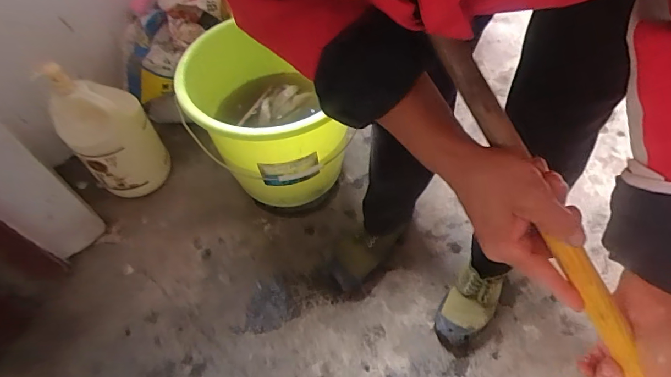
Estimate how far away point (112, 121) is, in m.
0.837
